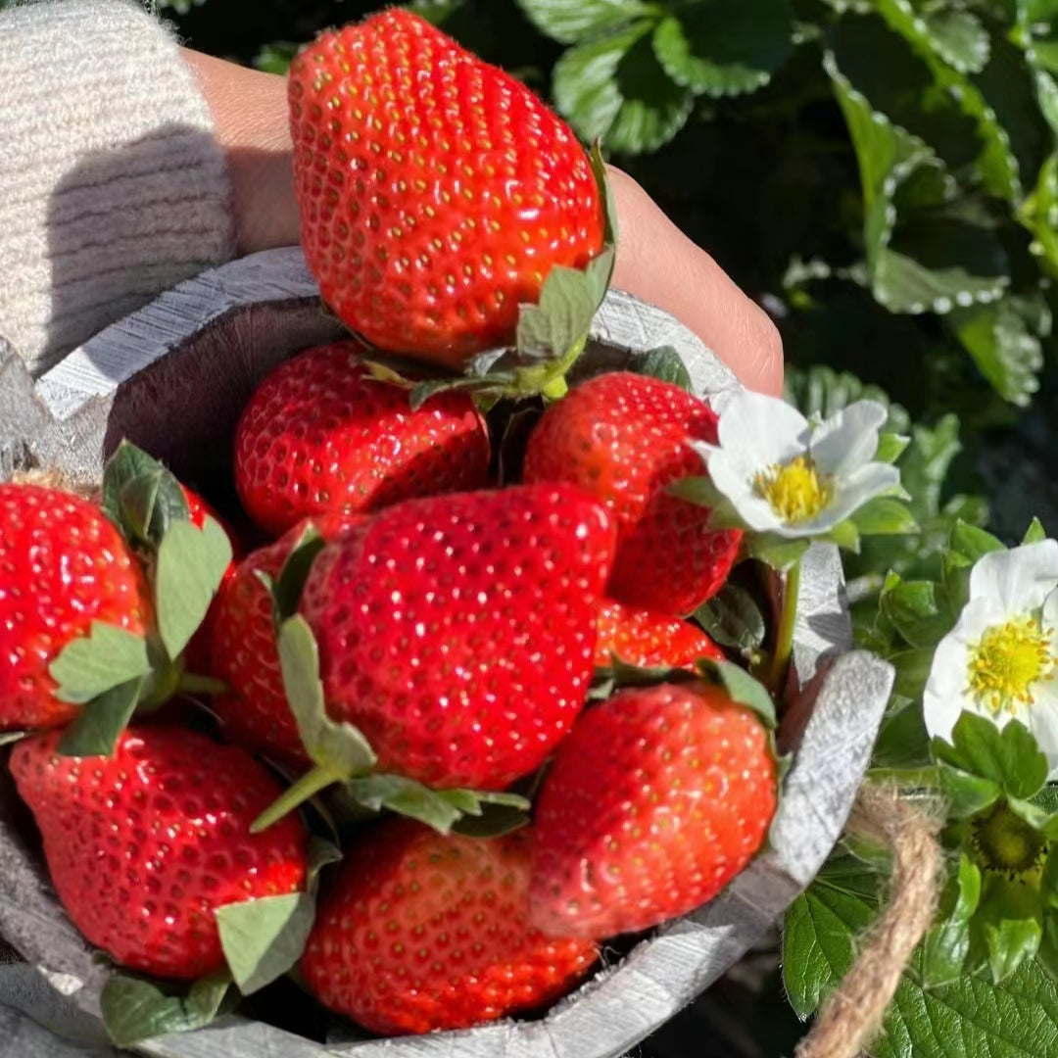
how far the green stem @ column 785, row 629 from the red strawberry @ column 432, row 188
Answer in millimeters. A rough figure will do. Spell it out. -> seventy-five millimetres
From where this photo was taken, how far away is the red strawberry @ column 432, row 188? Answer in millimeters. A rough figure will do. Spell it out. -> three hundred six millimetres
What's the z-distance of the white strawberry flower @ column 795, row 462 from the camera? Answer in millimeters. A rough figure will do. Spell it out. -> three hundred fourteen millimetres
